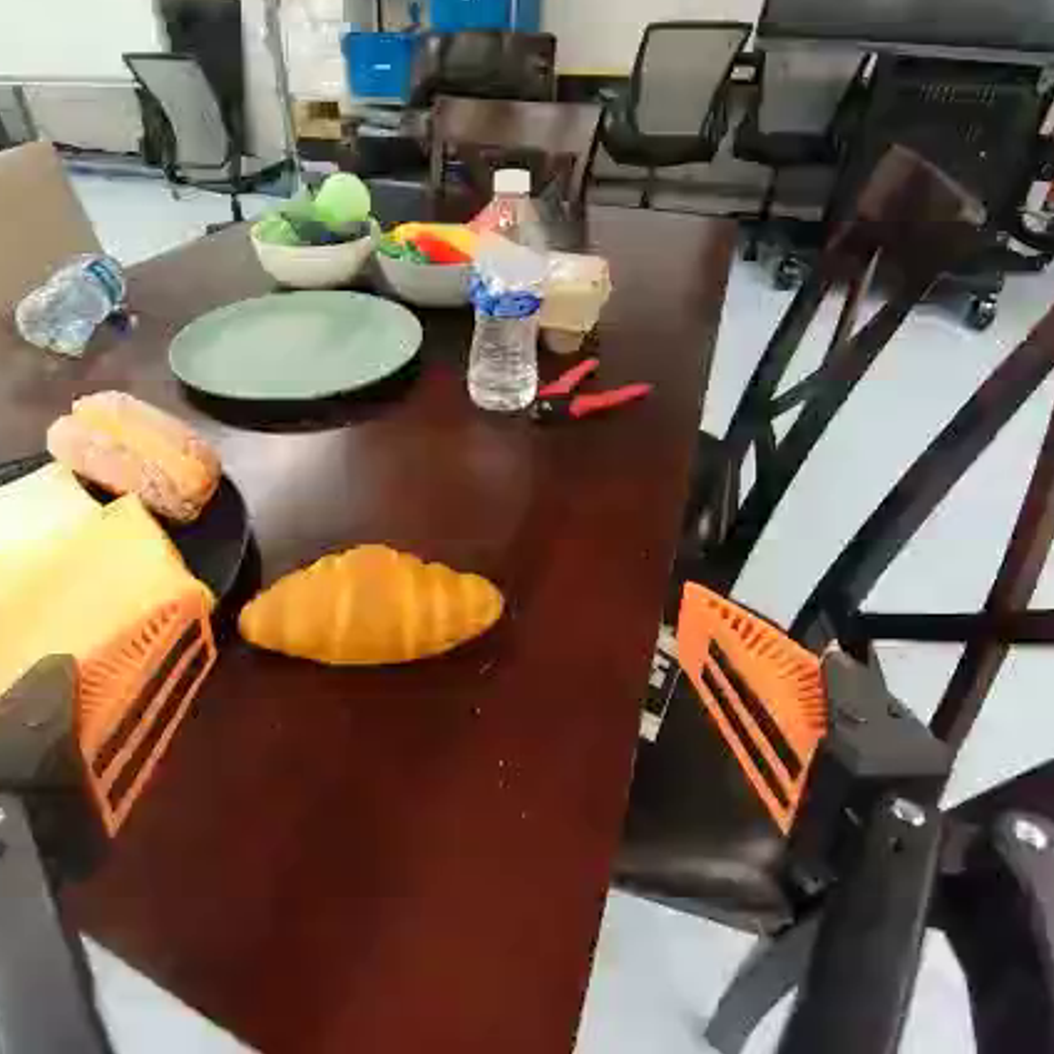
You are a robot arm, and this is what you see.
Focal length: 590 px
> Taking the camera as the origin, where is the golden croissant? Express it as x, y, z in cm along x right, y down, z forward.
(-4.0, 6.5, 30.6)
